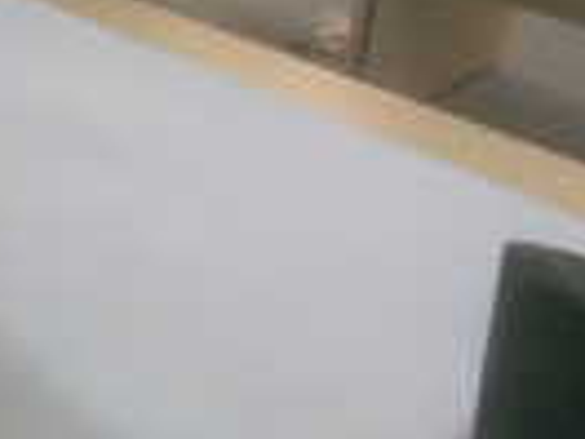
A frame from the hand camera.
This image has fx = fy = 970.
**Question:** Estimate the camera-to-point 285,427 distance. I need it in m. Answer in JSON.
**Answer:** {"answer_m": 0.313}

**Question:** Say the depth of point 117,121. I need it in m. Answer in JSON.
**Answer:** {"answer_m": 0.485}

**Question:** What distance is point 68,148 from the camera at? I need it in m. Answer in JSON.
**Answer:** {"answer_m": 0.453}

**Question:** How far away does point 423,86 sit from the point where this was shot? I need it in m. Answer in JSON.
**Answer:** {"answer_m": 2.134}

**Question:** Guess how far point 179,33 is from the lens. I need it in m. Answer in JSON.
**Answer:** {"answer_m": 0.642}

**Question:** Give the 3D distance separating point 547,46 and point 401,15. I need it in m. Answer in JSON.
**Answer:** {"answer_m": 0.748}

